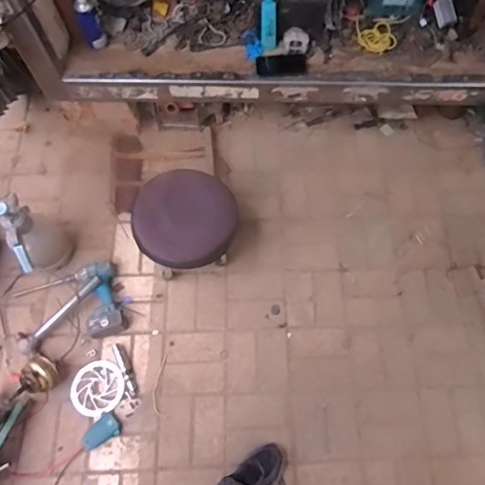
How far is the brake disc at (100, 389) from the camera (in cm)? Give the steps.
Edges: (97, 360), (96, 418)
Actual span across the view ≈ 17.6 cm
Span in the image = √((97 - 96)² + (418 - 360)²) = 58 px
Focal length ≈ 440 px
Depth = focal length × actual span / span in the image = 440 × 17.6 / 58 = 133.5 cm
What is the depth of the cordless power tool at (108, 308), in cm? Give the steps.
Edges: (92, 263), (108, 336)
Actual span across the view ≈ 23.9 cm
Span in the image = √((108 - 92)² + (336 - 263)²) = 75 px
Depth = focal length × actual span / span in the image = 440 × 23.9 / 75 = 140.2 cm
